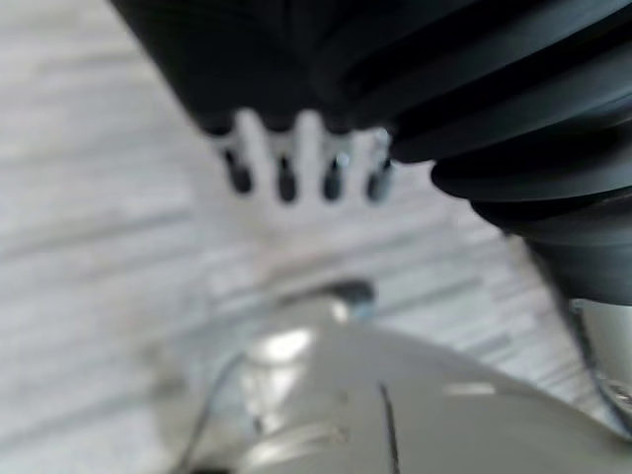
> How far is point x=374, y=229 from me, looking through this camera?
It's roughly 24.3 inches from the lens.
> How far is point x=168, y=315 from me, looking through this camera?
It's roughly 19.8 inches from the lens.
> How far is point x=463, y=328 from me, looking through this camera?
It's roughly 23.6 inches from the lens.
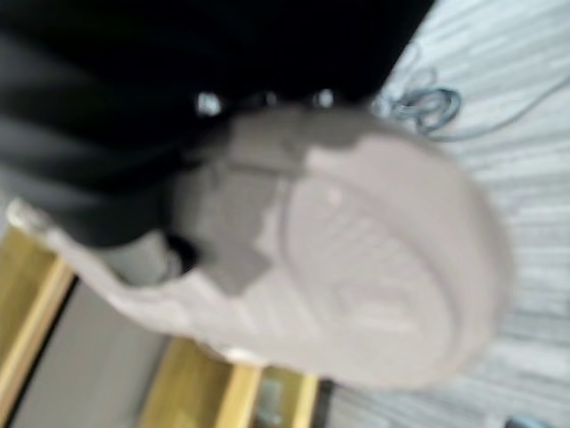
> How far is point x=269, y=196 from me, looking through this camera?
It's roughly 2.8 inches from the lens.
> How far is point x=418, y=71 from me, looking through this camera?
It's roughly 41.5 inches from the lens.
> How far is point x=389, y=305 from me, looking through this camera?
It's roughly 3.1 inches from the lens.
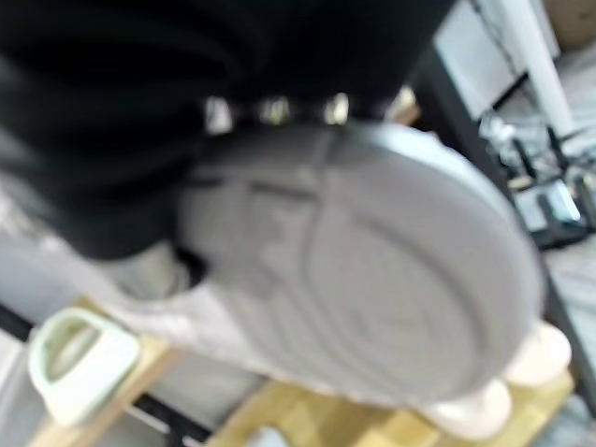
> How far is point x=356, y=285 from me, looking through this camera?
It's roughly 3.1 inches from the lens.
> How far is point x=176, y=114 from me, looking through this camera?
It's roughly 2.2 inches from the lens.
> How far is point x=298, y=372 from me, looking through this camera?
It's roughly 3.9 inches from the lens.
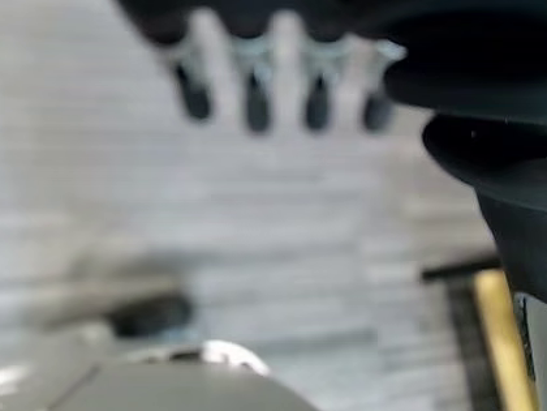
> How far is point x=179, y=149 from me, looking through this camera?
It's roughly 24.0 inches from the lens.
> How far is point x=367, y=351 from me, looking through this camera?
It's roughly 23.3 inches from the lens.
> How far is point x=464, y=373 from me, looking through this camera?
It's roughly 24.4 inches from the lens.
